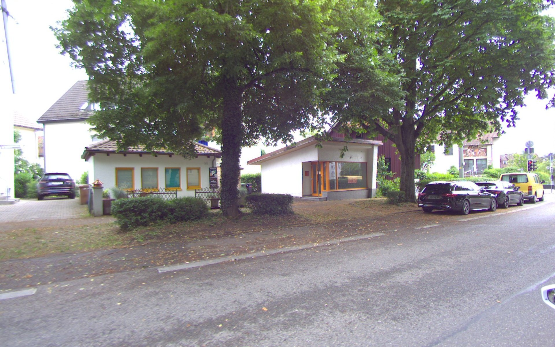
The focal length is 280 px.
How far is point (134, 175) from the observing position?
14.3m

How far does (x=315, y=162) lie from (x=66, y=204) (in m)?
14.1

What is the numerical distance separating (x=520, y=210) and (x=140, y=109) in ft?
53.4

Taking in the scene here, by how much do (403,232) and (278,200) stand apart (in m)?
4.41

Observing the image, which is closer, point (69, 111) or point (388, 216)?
point (388, 216)

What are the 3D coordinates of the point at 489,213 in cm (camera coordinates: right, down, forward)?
(856, 149, 1160)

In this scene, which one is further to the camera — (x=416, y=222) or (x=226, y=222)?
(x=416, y=222)

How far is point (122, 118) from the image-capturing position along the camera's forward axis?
26.9 ft

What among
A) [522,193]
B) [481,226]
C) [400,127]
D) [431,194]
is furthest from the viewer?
[522,193]

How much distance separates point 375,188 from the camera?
2470 centimetres

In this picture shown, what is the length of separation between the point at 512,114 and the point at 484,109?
103 centimetres

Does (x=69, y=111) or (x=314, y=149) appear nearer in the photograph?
(x=314, y=149)

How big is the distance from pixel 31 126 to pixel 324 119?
122ft

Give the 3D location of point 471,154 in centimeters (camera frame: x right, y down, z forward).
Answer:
(3702, -384, 5500)

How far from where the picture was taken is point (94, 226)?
809 centimetres

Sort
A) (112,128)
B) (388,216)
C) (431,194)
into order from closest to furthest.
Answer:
(112,128) < (388,216) < (431,194)

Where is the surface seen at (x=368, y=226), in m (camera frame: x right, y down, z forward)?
(2.63, 1.47, 8.47)

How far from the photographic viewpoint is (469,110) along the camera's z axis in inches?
530

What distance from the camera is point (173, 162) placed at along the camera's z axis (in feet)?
50.5

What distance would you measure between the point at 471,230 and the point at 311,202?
27.3 feet

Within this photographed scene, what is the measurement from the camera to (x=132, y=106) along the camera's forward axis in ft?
27.3

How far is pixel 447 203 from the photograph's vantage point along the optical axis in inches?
474

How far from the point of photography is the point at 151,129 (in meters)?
9.62
